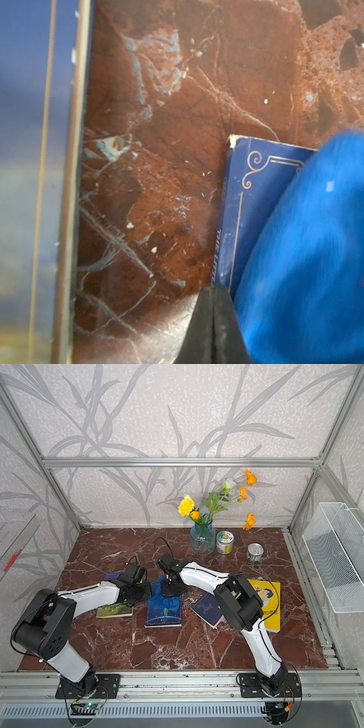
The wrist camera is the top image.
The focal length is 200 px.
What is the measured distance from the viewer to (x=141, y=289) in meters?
0.10

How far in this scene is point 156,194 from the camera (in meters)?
0.10

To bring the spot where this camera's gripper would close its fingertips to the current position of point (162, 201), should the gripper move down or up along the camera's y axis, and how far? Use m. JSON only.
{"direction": "up", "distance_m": 0.041}

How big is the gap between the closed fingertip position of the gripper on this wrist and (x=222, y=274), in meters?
0.01

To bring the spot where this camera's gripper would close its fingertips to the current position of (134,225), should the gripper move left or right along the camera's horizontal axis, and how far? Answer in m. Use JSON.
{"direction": "left", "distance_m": 0.036}

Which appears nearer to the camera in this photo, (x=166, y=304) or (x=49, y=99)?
(x=49, y=99)

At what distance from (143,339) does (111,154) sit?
0.08m

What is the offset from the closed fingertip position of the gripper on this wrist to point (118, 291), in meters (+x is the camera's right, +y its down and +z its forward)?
(-0.044, -0.003, 0.005)

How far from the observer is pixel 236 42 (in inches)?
3.80

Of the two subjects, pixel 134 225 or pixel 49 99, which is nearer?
pixel 49 99

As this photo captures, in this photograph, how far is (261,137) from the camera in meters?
0.10

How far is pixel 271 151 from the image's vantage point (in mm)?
91

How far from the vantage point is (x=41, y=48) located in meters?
0.07

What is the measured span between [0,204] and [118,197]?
0.120 ft

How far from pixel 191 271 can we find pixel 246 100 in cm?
8.5

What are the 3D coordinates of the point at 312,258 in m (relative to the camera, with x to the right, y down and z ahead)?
(0.063, 0.035, 0.090)

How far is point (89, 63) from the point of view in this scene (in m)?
0.09

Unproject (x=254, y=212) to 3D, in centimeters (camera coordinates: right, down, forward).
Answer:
(3.5, 1.4, 9.3)

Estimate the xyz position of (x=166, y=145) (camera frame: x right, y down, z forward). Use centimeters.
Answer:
(-0.6, -1.6, 9.7)

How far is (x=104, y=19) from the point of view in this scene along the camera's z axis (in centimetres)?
8.9

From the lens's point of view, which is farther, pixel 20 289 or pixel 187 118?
pixel 187 118

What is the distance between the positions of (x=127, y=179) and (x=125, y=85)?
0.04 meters

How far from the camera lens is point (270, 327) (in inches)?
3.52

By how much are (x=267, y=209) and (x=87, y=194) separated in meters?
0.08

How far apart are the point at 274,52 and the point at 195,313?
11.9 cm
